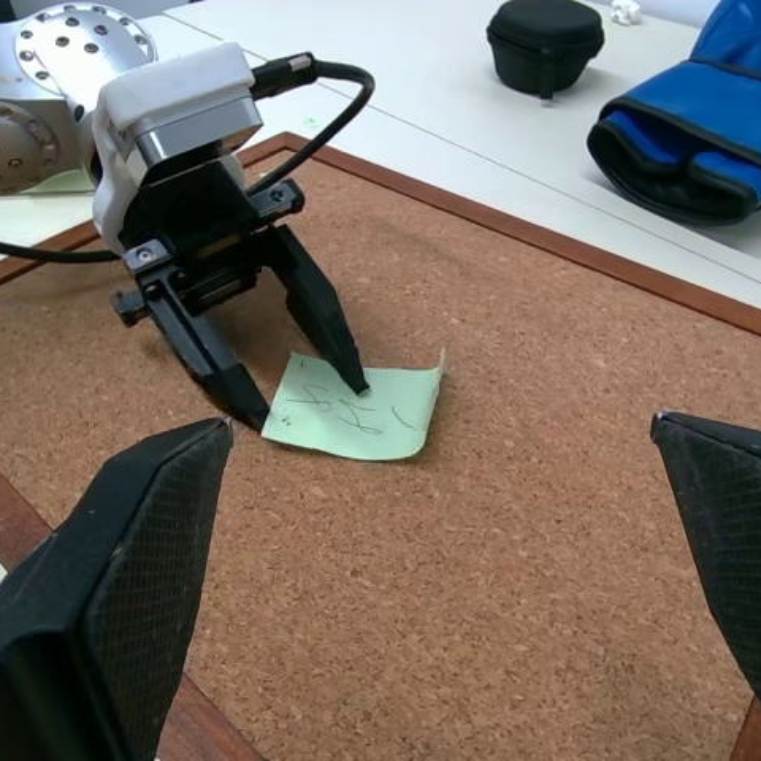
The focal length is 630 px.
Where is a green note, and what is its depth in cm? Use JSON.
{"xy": [359, 406], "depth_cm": 25.1}
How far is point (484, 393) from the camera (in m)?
0.256
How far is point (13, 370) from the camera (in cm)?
27.8
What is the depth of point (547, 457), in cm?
23.2
